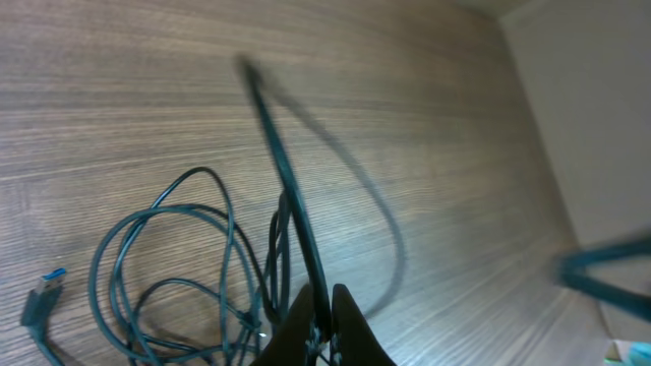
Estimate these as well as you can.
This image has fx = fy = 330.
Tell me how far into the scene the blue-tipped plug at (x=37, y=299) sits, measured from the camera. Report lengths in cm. I'd estimate 19.9 centimeters.
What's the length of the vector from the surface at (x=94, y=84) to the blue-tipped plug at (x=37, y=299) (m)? Just about 0.153 meters.
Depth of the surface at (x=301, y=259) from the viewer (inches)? The depth is 12.4 inches.
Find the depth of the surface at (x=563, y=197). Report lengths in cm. I'd estimate 76.2 centimeters.
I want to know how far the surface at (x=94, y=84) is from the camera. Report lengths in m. Around 0.246 meters.
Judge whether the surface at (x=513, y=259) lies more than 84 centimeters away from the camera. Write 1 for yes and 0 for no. 0
